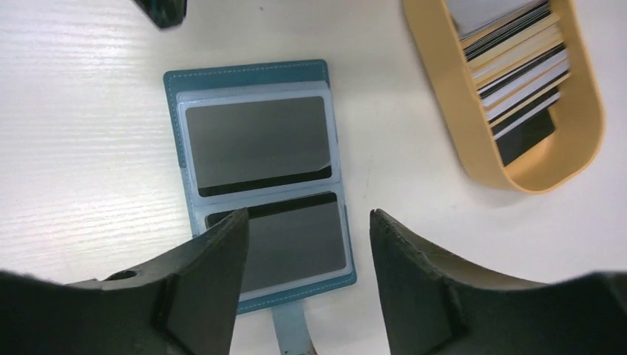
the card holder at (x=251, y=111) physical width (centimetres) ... 10
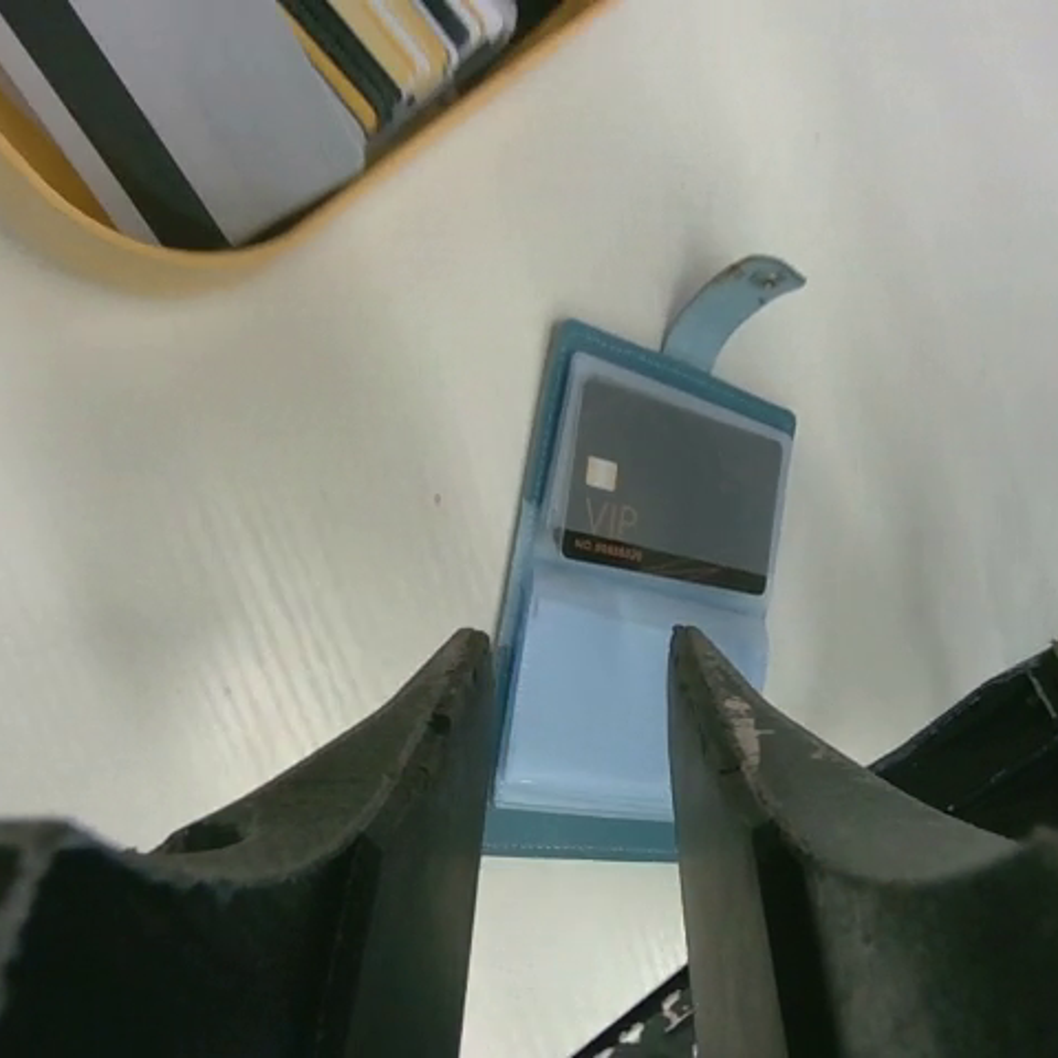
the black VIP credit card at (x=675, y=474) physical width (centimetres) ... 5
